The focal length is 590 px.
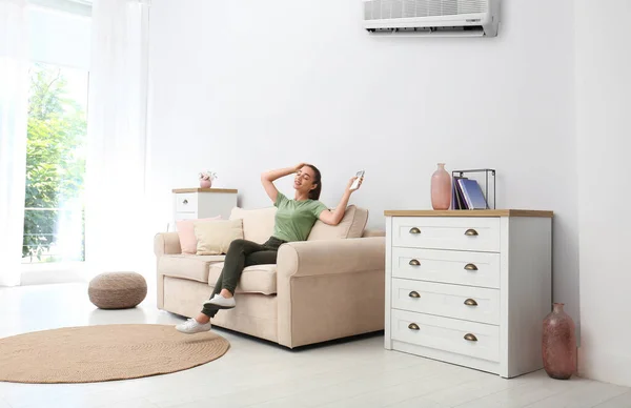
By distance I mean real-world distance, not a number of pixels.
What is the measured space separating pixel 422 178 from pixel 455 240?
0.91 meters

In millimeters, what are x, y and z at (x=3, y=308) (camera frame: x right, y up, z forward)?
(-2533, -850, 4781)

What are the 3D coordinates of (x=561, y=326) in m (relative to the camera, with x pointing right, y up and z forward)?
(1.20, -0.60, 2.87)

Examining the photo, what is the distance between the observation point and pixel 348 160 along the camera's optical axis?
14.8 feet

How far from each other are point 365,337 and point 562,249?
1.33 metres

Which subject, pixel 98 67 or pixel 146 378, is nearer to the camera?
pixel 146 378

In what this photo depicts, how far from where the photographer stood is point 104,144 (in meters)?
6.82

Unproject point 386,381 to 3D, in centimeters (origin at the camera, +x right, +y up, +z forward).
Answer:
(33, -83, 277)

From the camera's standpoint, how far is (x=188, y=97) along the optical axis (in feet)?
21.0

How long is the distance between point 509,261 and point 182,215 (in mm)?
3524

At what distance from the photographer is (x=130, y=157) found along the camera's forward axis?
23.0 feet

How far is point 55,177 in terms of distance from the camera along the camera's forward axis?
6895 millimetres

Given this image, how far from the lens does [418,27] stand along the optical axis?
3.89m

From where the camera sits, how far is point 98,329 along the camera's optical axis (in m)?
3.86

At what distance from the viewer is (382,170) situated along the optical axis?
13.9 feet

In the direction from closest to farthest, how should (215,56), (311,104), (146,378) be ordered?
(146,378)
(311,104)
(215,56)

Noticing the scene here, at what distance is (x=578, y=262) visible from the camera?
306 cm

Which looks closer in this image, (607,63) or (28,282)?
(607,63)

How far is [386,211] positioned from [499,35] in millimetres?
1267

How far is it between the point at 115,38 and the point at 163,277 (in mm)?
3685

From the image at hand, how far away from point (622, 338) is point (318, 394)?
148 cm

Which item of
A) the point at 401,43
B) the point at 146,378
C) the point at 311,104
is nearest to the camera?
the point at 146,378
